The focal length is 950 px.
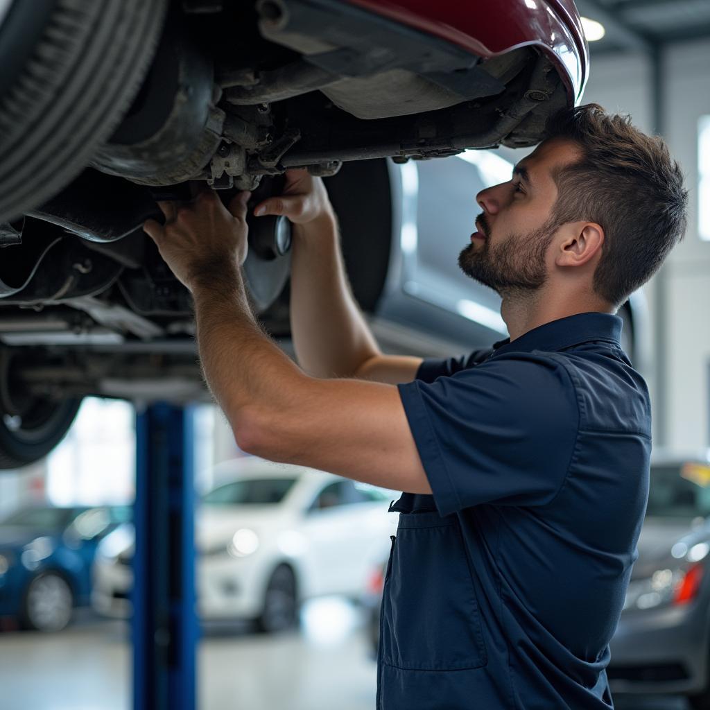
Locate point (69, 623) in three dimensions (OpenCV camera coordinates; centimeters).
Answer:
(-214, 201, 715)

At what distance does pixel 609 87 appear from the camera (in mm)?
11719

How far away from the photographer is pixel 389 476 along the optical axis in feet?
3.91

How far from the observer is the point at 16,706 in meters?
4.62

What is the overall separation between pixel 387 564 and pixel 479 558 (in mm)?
188

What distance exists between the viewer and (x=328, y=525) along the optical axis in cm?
684

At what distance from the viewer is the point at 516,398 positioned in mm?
1182

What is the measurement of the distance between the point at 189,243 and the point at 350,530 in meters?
5.74

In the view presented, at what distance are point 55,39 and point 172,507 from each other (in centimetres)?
317

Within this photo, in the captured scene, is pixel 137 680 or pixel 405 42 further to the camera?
pixel 137 680

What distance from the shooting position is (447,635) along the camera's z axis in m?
1.26

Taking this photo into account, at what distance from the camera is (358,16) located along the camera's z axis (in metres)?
0.98

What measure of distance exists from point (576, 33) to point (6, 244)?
33.6 inches

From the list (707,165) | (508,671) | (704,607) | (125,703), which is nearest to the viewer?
(508,671)

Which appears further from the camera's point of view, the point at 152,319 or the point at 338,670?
the point at 338,670

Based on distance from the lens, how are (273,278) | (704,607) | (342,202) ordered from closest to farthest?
(273,278)
(342,202)
(704,607)

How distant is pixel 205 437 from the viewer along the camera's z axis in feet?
43.0

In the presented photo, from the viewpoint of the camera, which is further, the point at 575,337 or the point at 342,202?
the point at 342,202

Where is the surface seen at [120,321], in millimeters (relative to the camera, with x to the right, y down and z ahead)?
(-486, -70, 1978)

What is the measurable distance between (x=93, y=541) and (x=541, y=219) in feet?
21.5

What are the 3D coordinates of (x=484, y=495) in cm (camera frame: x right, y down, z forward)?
(16, 17, 119)

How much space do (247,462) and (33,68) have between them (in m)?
11.7

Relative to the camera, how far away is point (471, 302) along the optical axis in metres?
2.64
